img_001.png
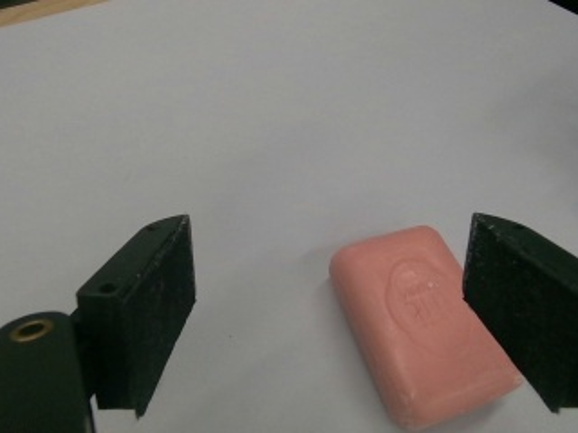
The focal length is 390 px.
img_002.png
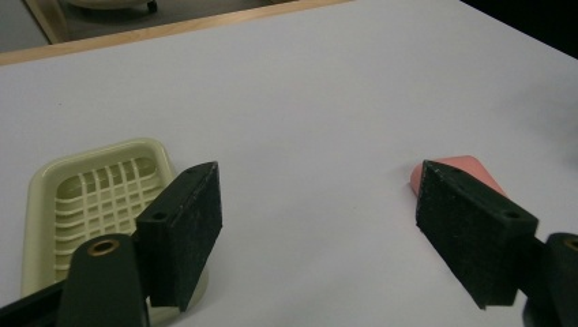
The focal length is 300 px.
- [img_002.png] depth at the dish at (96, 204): 19.9 centimeters.
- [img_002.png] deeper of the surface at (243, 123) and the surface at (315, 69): The surface at (315, 69).
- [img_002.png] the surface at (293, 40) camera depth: 38.2 centimeters.
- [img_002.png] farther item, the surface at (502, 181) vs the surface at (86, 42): The surface at (86, 42).
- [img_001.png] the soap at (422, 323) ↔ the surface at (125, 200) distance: 16.3 centimeters.
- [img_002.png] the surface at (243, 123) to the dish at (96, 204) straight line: 13.7 centimeters.
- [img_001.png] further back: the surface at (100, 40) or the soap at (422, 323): The surface at (100, 40).
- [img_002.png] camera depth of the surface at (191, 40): 36.8 centimeters.
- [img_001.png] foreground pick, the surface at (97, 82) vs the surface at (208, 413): The surface at (208, 413).
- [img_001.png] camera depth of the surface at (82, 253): 19.6 centimeters.
